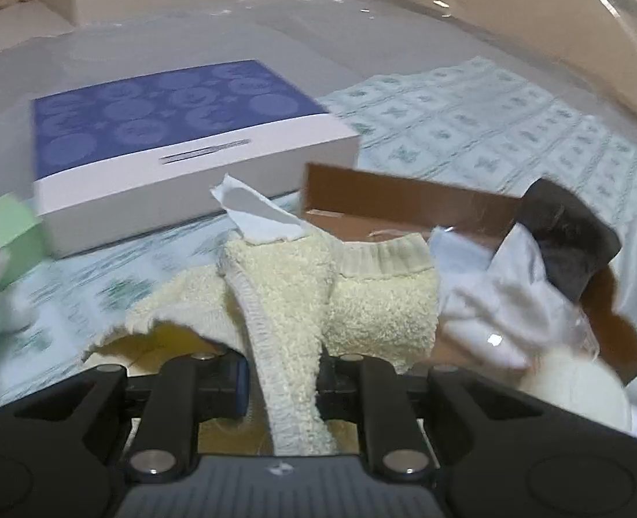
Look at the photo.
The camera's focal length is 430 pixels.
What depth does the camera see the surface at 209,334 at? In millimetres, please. It's about 119 mm away.
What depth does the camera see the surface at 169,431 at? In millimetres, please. It's about 68 mm away.
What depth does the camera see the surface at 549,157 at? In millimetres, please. It's about 654 mm away.
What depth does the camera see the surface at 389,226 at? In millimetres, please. It's about 456 mm away.
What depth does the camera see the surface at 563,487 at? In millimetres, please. It's about 50 mm away.
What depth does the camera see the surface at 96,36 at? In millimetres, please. It's about 779 mm away.
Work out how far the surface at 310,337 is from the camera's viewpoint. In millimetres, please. Maybe 115 mm.
